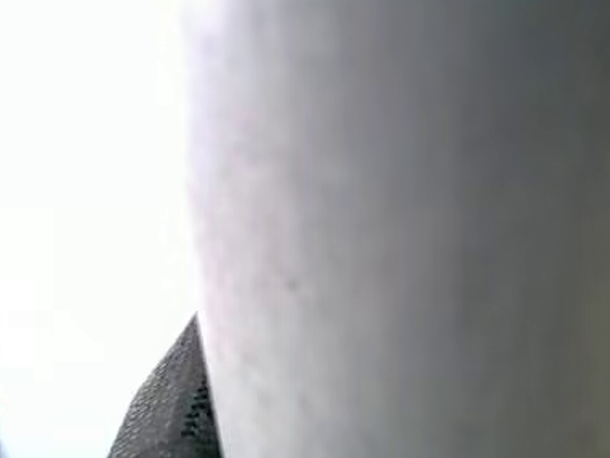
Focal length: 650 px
How distant is the leg at (521, 184) from the spot at pixel (226, 61) in millimeters? Answer: Around 27 mm, point to point.
Find the distance between the spot at pixel (298, 314) and the spot at pixel (481, 319). [millimeters] Answer: Looks like 16 mm.
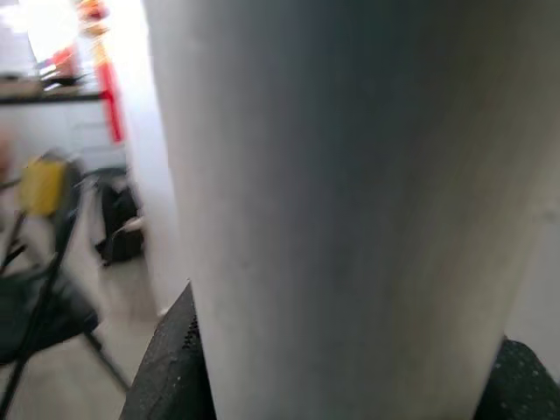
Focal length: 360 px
How distant is the spot at pixel (369, 385) from the leg at (350, 210) in millimeters? Answer: Around 33 mm, point to point.
Find the distance between the spot at pixel (255, 173) and the spot at pixel (339, 244). [millimeters] Answer: Looks like 16 mm.
